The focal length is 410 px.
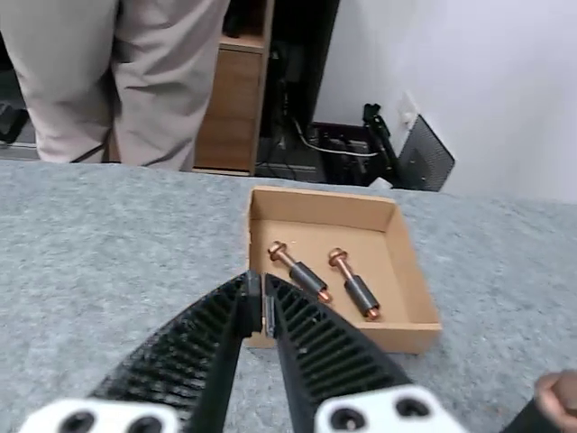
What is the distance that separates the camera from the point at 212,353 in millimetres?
94

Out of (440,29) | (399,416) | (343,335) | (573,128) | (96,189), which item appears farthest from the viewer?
(440,29)

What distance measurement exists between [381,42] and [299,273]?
3.780 feet

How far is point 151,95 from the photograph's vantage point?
2.065 feet

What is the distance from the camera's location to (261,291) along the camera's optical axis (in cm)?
12.2

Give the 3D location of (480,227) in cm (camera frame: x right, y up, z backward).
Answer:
(21.8, -1.6, -44.2)

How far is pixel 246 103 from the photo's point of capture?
1.045 metres

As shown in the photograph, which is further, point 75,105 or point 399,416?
point 75,105

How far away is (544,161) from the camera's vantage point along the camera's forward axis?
78.9 cm

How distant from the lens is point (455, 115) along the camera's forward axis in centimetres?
104.9

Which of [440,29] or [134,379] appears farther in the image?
[440,29]

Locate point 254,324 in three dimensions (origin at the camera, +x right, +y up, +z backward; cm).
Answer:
(-0.7, -3.3, -12.1)

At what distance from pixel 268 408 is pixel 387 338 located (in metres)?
0.103

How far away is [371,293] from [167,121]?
0.462m

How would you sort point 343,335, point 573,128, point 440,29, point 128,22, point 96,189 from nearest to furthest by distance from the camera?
point 343,335
point 96,189
point 128,22
point 573,128
point 440,29

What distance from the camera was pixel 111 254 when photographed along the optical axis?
1.258 feet

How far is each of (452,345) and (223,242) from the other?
0.728 ft

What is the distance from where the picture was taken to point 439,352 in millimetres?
332

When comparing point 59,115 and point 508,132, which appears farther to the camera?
point 508,132

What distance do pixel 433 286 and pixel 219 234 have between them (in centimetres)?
21.0

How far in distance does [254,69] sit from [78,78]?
474 mm

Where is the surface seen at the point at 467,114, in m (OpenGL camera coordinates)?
(0.465, 0.240, -1.005)

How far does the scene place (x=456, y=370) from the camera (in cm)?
32.1
